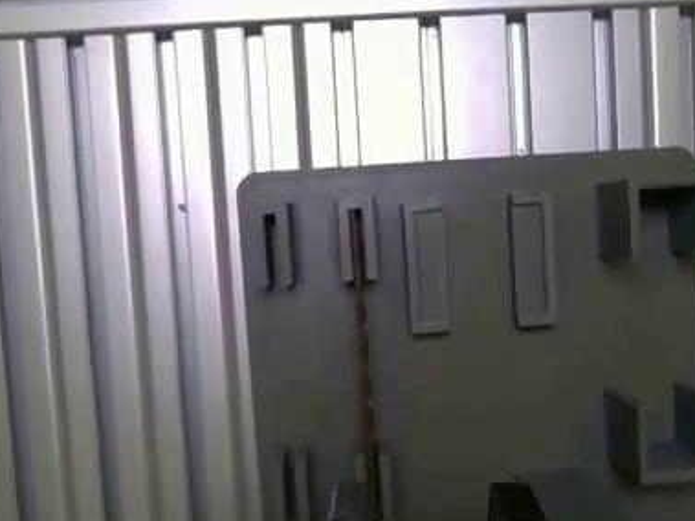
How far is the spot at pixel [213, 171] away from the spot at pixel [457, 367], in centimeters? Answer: 14.1 cm
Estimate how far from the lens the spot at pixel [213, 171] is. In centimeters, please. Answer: 32.9 cm
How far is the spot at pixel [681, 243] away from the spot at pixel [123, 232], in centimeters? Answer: 24.8 cm
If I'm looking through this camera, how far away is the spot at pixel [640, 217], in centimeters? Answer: 32.2 cm
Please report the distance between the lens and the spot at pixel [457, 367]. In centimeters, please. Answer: 32.3 cm
